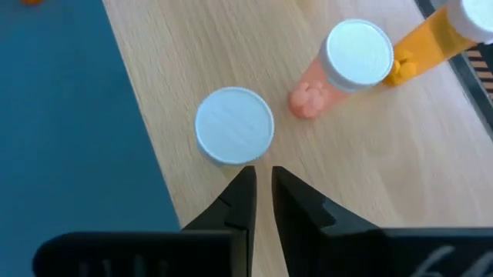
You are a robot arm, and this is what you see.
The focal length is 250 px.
Which direction should the orange bottle at (431, 42) be pushed, away from the camera or toward the camera, so it ends up the same distance from the lens as the white-capped bottle at (234, 125)?
Toward the camera.
Turning the picture a quarter turn clockwise, is the orange bottle at (431, 42) then below or above the pale pink bottle at (356, 53)?
Below.
Trimming the image from the top edge downward, which of the orange bottle at (431, 42) or the white-capped bottle at (234, 125) stays visible longer?
The white-capped bottle.
If the camera photo were rotated 180 degrees, which side of the orange bottle at (431, 42) would the white-capped bottle at (234, 125) appear on: right or left?
Right.
Which side of the frame should the arm head for if it wants to touch the pale pink bottle at (356, 53): left or right?
Right.
